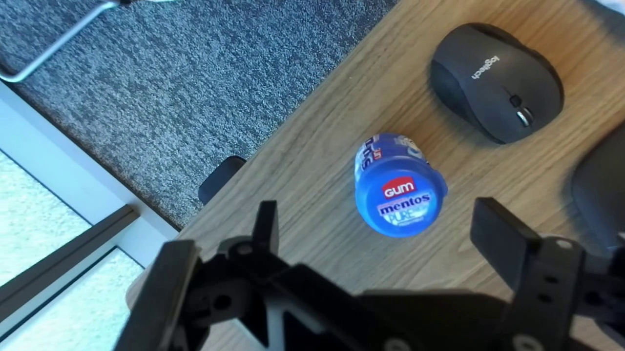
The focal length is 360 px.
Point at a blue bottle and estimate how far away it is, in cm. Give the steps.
Position in the image: (400, 184)
Edges: (360, 214), (425, 159)
Span in pixels = √((425 − 360)² + (214 − 159)²) = 85 px
Actual span ≈ 5.5 cm
Distance = focal length × actual span / span in pixels = 360 × 5.5 / 85 = 23.3 cm
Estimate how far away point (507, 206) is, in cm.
31.7
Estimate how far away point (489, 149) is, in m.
0.304
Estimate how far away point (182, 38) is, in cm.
103.2
